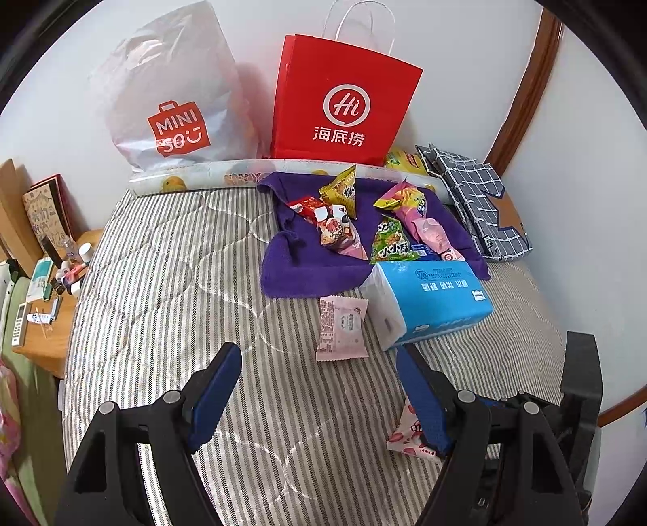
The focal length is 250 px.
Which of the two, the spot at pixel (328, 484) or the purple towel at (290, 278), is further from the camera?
The purple towel at (290, 278).
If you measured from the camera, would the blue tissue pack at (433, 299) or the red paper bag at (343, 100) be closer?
The blue tissue pack.
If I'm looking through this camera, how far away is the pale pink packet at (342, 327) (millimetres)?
Around 254 millimeters.
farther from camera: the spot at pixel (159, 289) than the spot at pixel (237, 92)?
No.
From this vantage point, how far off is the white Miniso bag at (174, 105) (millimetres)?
Around 249 millimeters.
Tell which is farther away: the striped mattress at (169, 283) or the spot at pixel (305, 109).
The spot at pixel (305, 109).
